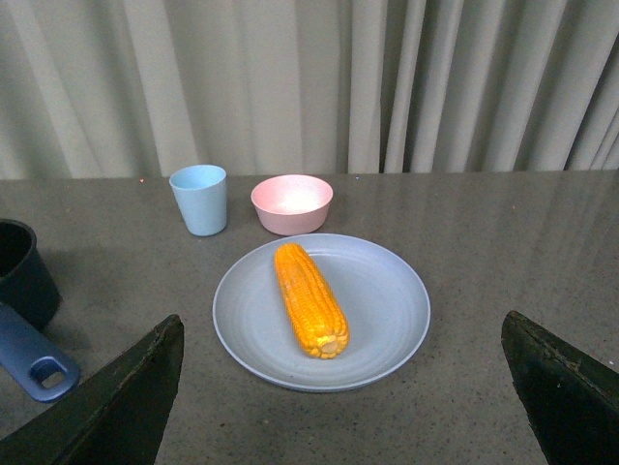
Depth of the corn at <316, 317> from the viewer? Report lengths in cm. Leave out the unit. 35.4
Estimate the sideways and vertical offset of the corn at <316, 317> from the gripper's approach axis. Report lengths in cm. 0.2 left, then 17.1 down
